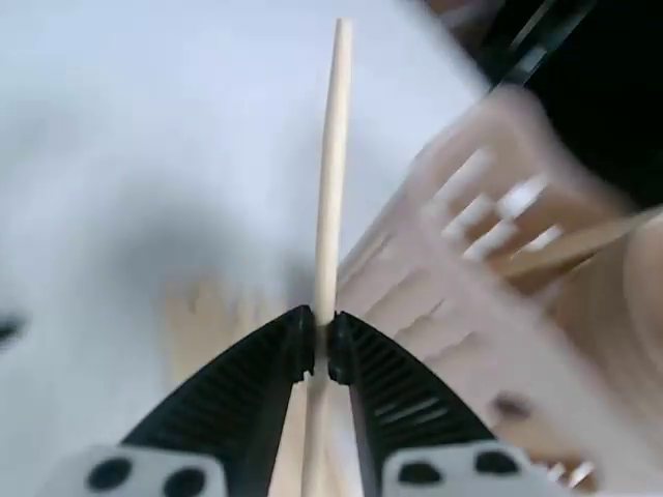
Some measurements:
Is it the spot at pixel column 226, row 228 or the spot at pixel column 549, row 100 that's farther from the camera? spot at pixel column 549, row 100
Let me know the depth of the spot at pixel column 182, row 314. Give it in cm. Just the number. 27.5
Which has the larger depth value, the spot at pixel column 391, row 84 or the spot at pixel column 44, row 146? spot at pixel column 391, row 84
